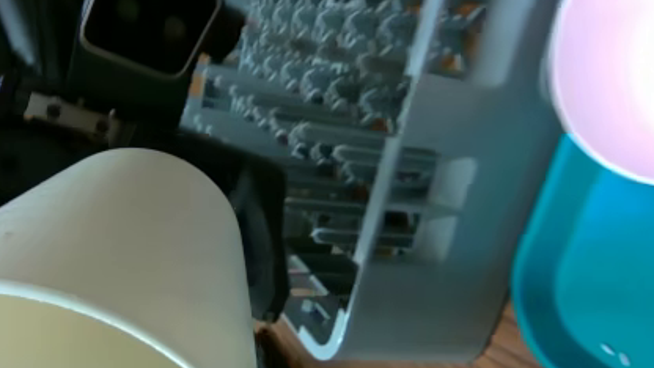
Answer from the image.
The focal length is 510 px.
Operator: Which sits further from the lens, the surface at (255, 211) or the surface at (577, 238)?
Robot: the surface at (577, 238)
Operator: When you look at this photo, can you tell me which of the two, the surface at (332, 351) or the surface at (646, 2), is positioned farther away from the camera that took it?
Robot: the surface at (332, 351)
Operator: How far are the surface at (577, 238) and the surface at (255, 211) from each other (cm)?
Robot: 17.3 cm
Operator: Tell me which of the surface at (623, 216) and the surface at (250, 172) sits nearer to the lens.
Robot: the surface at (250, 172)
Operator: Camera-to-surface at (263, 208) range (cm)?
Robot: 19.8 cm
